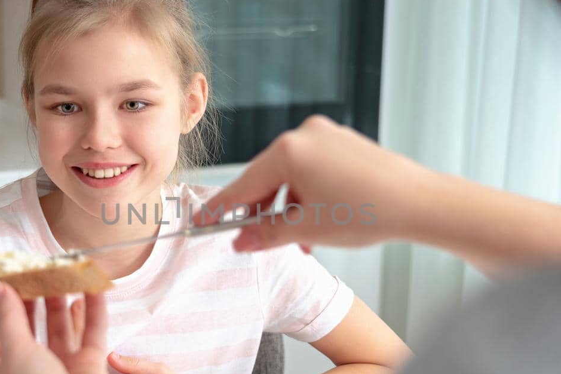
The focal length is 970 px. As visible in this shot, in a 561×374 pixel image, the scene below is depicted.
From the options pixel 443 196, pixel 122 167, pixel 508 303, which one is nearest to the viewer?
pixel 508 303

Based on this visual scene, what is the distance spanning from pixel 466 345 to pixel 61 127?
103cm

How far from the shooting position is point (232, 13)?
2.21 meters

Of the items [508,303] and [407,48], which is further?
[407,48]

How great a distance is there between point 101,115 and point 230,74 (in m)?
0.98

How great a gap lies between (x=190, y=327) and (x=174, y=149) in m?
0.25

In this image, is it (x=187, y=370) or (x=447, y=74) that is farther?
(x=447, y=74)

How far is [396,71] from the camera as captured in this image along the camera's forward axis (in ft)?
7.80

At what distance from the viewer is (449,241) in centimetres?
73

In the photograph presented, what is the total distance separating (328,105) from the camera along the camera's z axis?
2373 mm

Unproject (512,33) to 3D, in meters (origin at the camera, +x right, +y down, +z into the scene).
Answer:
(0.47, -0.31, 2.02)

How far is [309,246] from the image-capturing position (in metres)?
0.81

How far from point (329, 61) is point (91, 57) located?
44.7 inches

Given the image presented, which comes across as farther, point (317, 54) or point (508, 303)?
point (317, 54)

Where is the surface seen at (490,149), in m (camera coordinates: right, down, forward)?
(0.44, -0.08, 2.07)

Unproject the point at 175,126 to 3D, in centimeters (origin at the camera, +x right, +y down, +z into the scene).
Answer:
(-15, -8, 135)

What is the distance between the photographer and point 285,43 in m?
2.29

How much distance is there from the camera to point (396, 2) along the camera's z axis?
2.34m

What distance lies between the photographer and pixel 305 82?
234 cm

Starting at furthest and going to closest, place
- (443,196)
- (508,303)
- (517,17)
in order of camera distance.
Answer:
(517,17) > (443,196) > (508,303)

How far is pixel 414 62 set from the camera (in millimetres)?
2341

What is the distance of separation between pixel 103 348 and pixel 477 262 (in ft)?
0.96

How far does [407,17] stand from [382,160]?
166 cm
